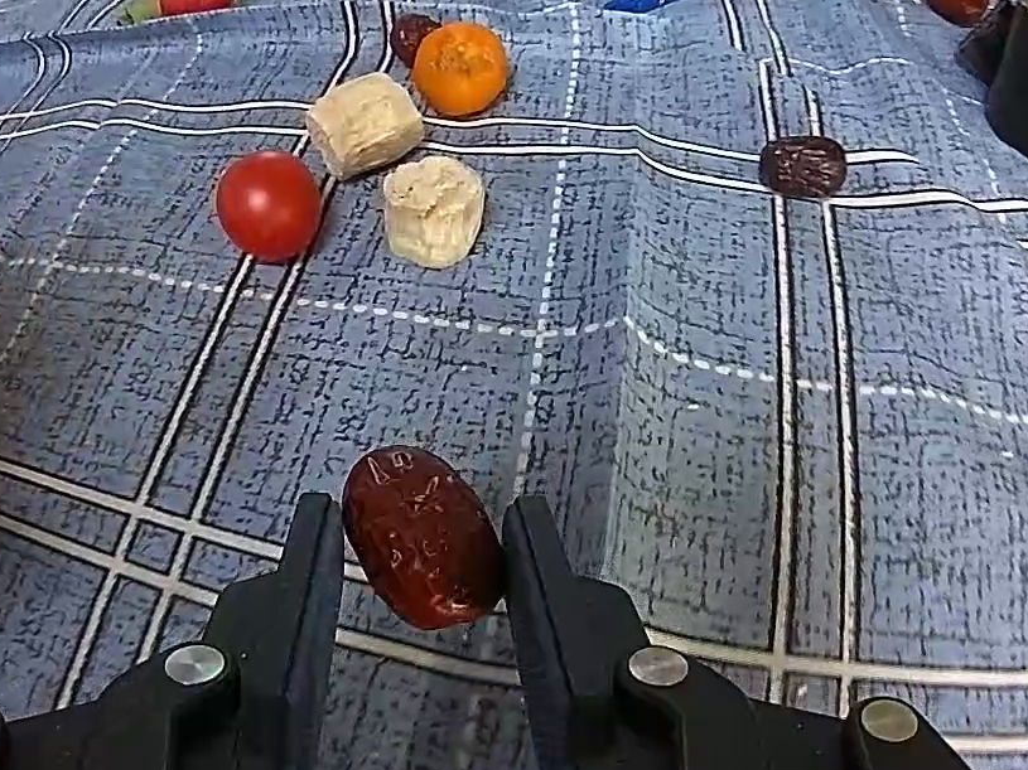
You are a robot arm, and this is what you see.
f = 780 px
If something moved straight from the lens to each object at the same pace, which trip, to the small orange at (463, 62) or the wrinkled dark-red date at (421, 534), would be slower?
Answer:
the small orange
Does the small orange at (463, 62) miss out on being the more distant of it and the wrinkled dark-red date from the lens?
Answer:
no
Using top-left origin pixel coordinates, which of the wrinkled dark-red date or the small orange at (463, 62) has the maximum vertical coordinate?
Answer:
the wrinkled dark-red date
